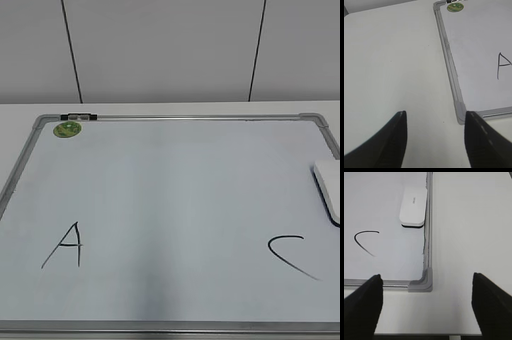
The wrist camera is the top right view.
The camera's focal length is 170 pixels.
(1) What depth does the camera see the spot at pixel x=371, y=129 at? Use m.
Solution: Roughly 0.361 m
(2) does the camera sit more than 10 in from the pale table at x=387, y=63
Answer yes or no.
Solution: Yes
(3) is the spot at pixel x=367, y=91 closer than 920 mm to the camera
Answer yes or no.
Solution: Yes
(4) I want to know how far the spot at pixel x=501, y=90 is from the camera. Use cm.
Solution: Roughly 36.8 cm
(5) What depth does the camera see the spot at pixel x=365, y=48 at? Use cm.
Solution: Roughly 51.8 cm
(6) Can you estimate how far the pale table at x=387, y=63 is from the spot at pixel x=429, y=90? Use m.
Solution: Roughly 0.153 m
